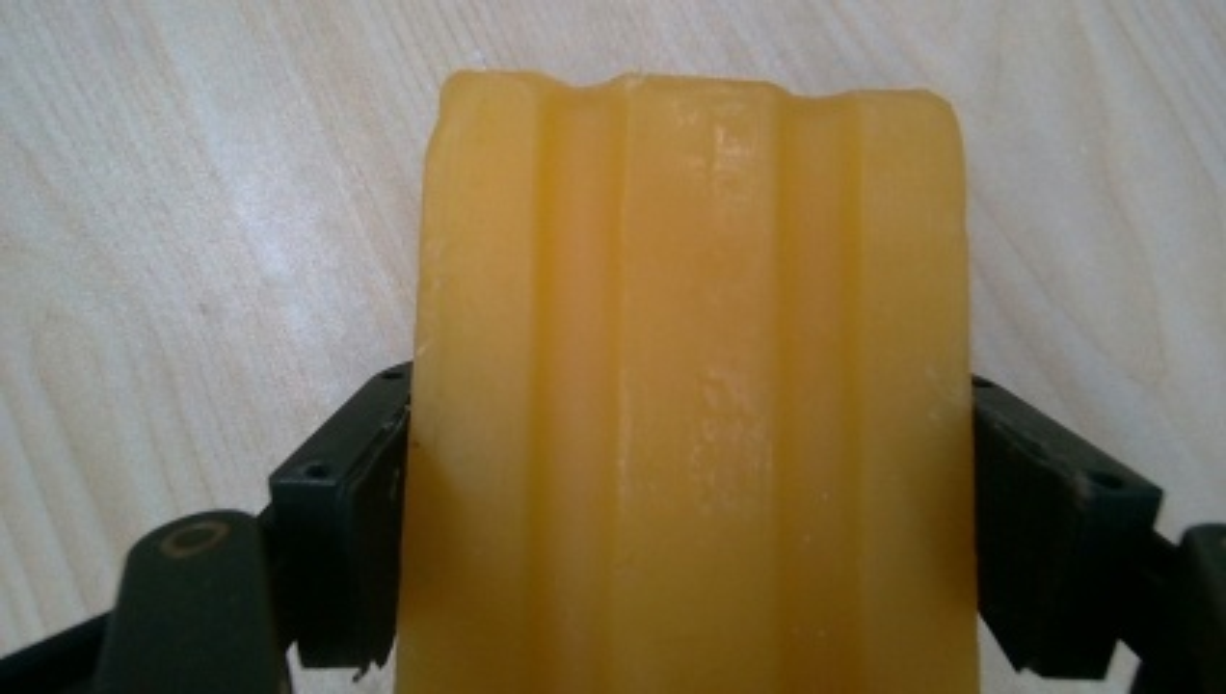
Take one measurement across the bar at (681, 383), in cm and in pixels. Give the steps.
Actual size ≈ 6.7 cm
Edges: (412, 383), (967, 383)
Apparent size = 967 - 412 = 555 px
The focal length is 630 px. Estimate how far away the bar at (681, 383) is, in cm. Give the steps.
Distance = focal length · actual size / apparent size = 630 · 6.7 / 555 = 7.6 cm
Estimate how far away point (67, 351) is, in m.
0.10
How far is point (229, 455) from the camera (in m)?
0.10
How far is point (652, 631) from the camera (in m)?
0.07
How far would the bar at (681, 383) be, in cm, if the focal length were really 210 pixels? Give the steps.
Distance = focal length · actual size / apparent size = 210 · 6.7 / 555 = 2.5 cm
